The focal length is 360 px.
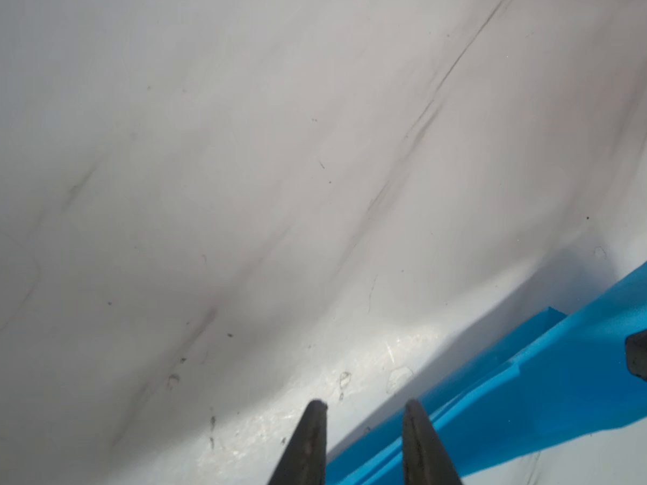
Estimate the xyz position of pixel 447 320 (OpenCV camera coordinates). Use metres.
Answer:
(0.055, 0.032, 0.155)

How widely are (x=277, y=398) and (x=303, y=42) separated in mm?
119

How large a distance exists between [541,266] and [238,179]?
15.0 centimetres

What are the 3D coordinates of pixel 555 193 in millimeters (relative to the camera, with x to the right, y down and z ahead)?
(121, -24, 173)

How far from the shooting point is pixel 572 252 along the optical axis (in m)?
0.179

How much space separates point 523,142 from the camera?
16.4 cm

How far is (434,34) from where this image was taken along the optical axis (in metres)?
0.145

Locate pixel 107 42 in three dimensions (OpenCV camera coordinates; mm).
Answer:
(-63, -56, 111)

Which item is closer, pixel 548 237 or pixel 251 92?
pixel 251 92

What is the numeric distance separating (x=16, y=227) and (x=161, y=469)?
0.079 m

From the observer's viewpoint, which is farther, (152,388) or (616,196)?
(616,196)

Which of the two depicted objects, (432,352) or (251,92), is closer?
(251,92)

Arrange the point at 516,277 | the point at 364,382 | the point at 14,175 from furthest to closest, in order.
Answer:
1. the point at 516,277
2. the point at 364,382
3. the point at 14,175

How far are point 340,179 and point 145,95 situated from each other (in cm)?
6.7

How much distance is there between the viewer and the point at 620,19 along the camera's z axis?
0.185 meters

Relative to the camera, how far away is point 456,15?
14.8cm

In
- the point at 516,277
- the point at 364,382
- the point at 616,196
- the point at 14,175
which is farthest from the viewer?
the point at 616,196

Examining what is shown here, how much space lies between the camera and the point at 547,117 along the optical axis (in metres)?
0.169

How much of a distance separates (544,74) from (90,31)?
0.623 ft

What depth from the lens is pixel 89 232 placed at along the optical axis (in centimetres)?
11.3

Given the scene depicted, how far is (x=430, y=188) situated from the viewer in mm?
148

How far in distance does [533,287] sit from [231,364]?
0.143 metres

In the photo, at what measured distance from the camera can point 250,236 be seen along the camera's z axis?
127mm
